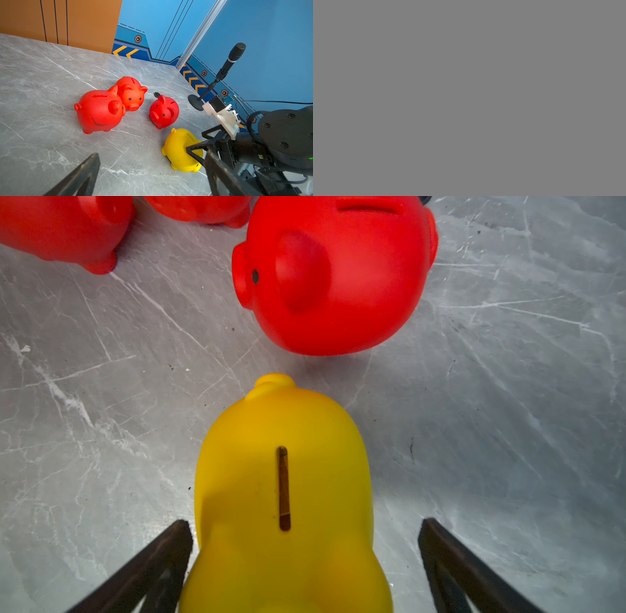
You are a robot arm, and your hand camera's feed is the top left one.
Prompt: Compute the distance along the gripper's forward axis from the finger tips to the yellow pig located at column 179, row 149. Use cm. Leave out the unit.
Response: 14.7

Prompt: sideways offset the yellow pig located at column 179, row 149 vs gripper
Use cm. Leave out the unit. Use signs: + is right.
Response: 7.4

